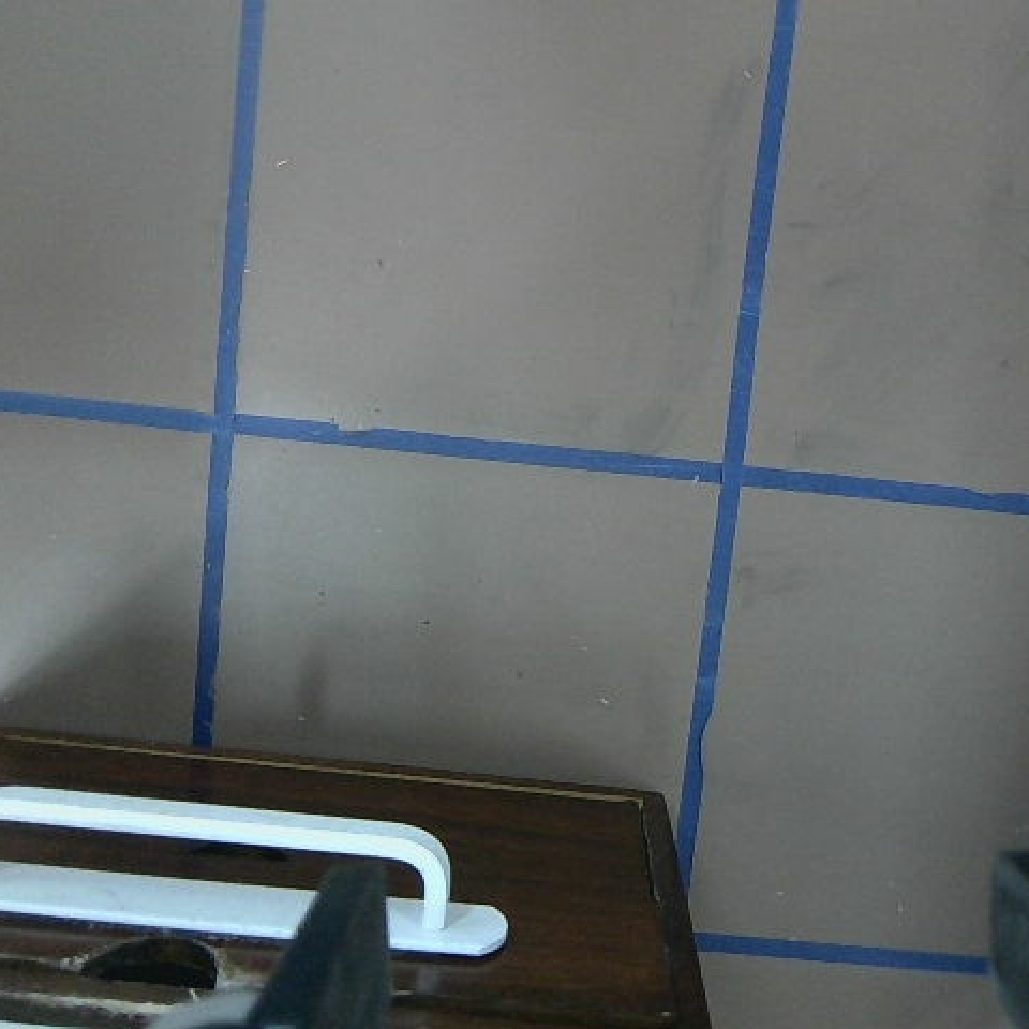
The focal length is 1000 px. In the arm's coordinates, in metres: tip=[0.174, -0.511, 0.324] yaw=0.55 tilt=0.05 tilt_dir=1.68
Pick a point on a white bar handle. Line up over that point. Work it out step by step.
White bar handle: at (69, 809)
Going straight down, the gripper lands at: (624, 601)
Offset right in the image ≈ -0.186 m
Offset up in the image ≈ -0.042 m
Image right, in the arm's axes = (cos(yaw), sin(yaw)) = (cos(0.55), sin(0.55)) = (0.853, 0.523)
Image up, in the arm's axes = (-sin(yaw), cos(yaw)) = (-0.523, 0.853)
Move = offset right * image right + offset up * image up = -0.186 * (0.853, 0.523) + (-0.042) * (-0.523, 0.853) = (-0.137, -0.133) m
Target = tip + move = (0.174, -0.511) + (-0.137, -0.133) = (0.037, -0.644) m
Distance to move = sqrt((-0.137)^2 + (-0.133)^2) = 0.191 m
Lined up before the move (within 0.02 m)? 0.191 >= 0.02, so no
